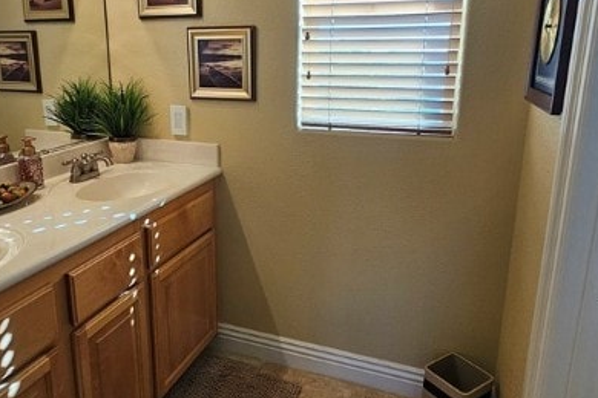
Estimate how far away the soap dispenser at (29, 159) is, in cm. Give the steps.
Edges: (30, 137), (35, 187)
Actual size ≈ 19.1 cm
Apparent size = √((35 − 30)² + (187 − 137)²) = 50 px
Focal length ≈ 470 px
Distance = focal length × actual size ÷ apparent size = 470 × 19.1 ÷ 50 = 179.5 cm
